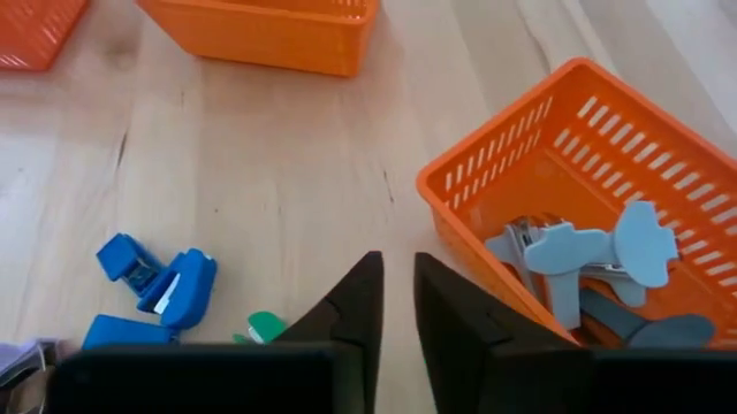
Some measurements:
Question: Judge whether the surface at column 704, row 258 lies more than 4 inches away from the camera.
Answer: yes

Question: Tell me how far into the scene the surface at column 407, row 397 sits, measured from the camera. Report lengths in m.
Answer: 0.180 meters

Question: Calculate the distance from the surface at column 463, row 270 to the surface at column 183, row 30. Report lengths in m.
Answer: 0.229 meters

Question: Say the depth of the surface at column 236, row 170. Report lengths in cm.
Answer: 23.2 centimeters

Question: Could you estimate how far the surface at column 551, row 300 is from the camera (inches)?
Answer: 6.5 inches

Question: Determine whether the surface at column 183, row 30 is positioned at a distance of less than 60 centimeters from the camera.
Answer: yes

